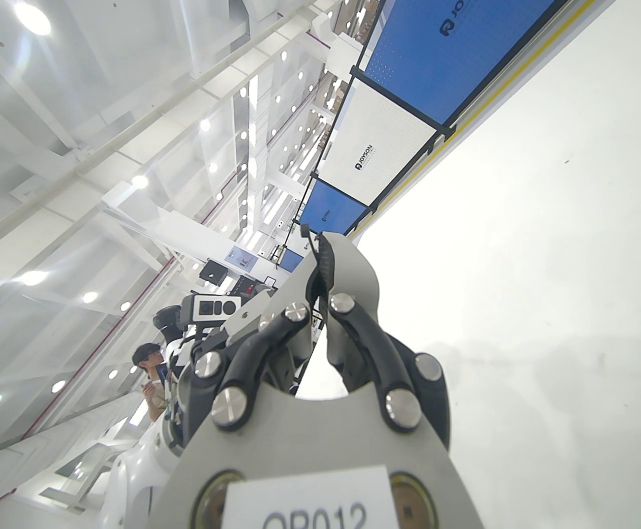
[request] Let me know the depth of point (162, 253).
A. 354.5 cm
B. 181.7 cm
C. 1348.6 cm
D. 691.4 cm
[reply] D
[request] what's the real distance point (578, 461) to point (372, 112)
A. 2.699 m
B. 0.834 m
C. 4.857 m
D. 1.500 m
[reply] A
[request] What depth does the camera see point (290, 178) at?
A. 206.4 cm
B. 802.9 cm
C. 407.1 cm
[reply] B
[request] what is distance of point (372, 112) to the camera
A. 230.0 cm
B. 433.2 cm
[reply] A
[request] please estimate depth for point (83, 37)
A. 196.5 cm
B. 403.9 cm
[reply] B
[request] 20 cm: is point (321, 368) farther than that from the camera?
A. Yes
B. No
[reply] A
